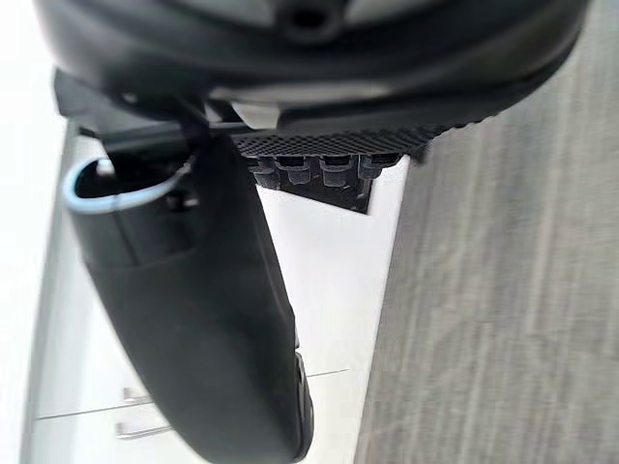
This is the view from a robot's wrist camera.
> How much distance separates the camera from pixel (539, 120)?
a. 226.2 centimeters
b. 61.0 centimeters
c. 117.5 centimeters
b
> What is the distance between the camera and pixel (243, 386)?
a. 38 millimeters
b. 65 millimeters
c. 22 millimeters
b
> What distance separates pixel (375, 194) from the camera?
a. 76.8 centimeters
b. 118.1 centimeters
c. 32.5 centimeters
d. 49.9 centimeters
a
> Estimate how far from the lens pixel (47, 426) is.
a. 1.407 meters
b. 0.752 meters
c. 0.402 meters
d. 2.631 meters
c
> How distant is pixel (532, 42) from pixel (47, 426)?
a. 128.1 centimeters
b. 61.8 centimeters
b
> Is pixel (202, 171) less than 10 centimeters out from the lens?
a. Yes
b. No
a
